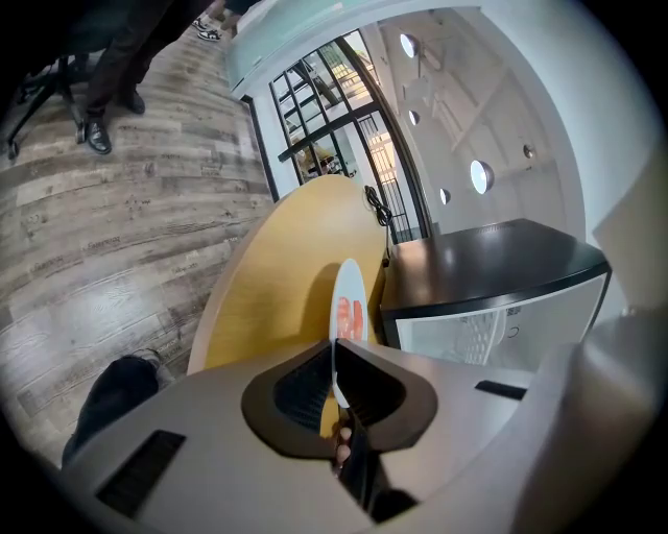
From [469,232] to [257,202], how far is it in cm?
118.7

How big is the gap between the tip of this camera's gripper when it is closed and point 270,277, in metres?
0.067

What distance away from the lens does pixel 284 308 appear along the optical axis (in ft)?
0.379

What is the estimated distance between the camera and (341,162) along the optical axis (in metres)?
0.962

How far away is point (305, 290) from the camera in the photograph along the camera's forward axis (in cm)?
13.9

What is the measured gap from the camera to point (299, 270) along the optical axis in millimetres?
137

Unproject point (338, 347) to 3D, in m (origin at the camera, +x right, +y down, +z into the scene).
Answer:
(0.005, 0.056, 0.097)

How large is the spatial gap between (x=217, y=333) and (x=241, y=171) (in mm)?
1210

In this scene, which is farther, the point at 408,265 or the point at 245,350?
the point at 408,265

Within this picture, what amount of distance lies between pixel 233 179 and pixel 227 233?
0.370 meters

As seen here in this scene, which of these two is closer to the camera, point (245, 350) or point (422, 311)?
point (245, 350)

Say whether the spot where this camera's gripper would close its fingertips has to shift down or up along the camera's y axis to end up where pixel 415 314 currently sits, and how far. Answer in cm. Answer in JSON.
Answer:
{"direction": "down", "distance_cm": 2.7}

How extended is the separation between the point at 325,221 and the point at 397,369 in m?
0.170

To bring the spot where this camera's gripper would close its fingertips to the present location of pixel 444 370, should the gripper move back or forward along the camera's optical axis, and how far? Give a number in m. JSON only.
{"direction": "back", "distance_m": 0.057}

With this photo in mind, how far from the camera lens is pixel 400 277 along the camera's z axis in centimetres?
31.8

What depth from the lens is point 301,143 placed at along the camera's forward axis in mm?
1011

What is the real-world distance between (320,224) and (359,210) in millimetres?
188

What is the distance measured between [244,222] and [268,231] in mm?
985

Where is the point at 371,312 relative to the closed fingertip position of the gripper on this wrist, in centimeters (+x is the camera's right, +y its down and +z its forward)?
(6.4, 3.5, 16.0)

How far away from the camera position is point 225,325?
0.077 m

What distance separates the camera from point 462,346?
1.354 ft

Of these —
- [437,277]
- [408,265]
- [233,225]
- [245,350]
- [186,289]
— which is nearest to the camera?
[245,350]

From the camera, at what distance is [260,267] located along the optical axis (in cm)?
10.4

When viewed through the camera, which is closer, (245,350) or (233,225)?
(245,350)

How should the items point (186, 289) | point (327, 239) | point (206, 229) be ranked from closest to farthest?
point (327, 239), point (186, 289), point (206, 229)

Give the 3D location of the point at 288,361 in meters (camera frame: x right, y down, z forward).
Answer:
(-0.022, 0.051, 0.073)

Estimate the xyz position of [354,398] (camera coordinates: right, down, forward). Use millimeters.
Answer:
(15, 86, 81)
